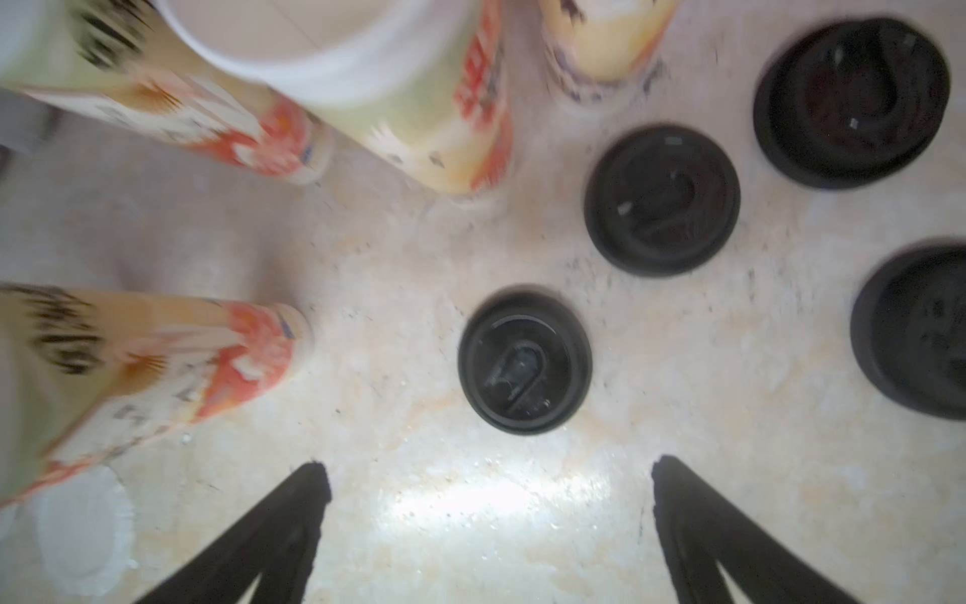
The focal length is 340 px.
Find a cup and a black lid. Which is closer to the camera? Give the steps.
Cup: pixel (118, 366), depth ≈ 13.9 cm
Black lid: pixel (525, 347), depth ≈ 21.8 cm
Compare the depths: 13.9 < 21.8
Closer to the camera: cup
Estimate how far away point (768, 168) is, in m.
0.21
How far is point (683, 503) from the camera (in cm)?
7.9
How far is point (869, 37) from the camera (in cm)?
18.6
